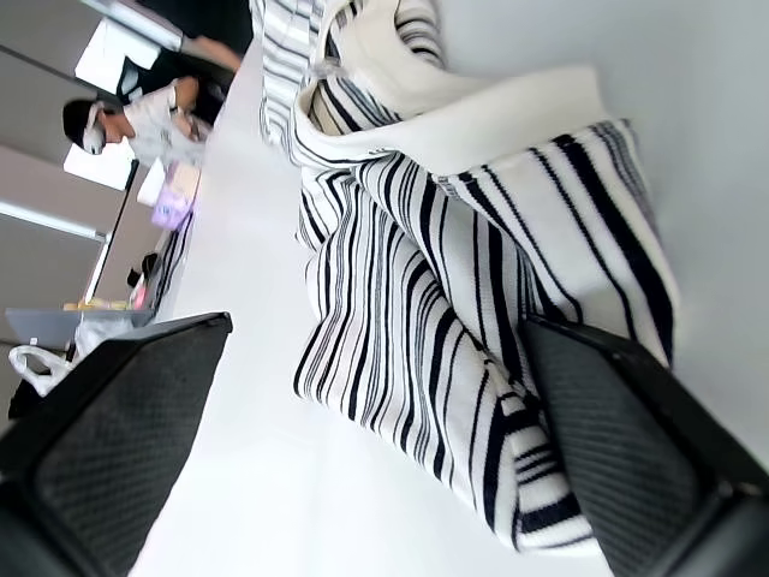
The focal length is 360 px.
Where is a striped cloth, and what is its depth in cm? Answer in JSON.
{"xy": [457, 362], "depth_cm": 10.2}
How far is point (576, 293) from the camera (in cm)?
8.0
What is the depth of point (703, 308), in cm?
8.2
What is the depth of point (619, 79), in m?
0.107
